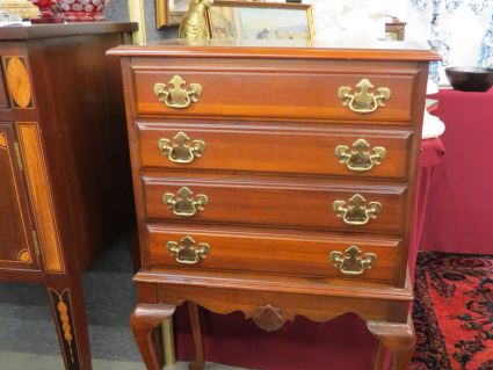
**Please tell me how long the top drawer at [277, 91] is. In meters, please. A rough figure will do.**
Maybe 0.5 metres.

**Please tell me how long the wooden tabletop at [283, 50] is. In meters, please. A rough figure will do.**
Maybe 0.6 metres.

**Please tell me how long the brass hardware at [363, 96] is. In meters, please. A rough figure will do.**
Maybe 0.1 metres.

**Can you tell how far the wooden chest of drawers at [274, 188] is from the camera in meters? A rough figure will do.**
Roughly 1.6 metres.

